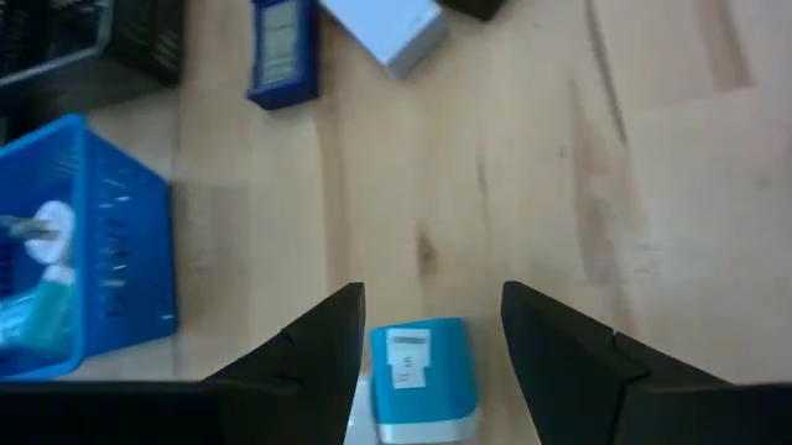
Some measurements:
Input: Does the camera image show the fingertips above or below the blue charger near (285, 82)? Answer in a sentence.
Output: In the camera image, the fingertips are below the blue charger near (285, 82).
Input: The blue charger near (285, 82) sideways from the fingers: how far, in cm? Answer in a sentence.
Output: Seen from the wrist camera, the blue charger near (285, 82) is offset from the fingertips by 6.7 cm to the left.
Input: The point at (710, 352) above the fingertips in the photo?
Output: No.
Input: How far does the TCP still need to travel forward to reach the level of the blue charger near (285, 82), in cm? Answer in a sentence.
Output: In the gripper's forward direction, the gap from the tips to the blue charger near (285, 82) measures 11.2 cm.
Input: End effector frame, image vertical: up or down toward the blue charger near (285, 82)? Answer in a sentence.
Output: For the jaws to point directly at the blue charger near (285, 82), the camera frame direction is up.
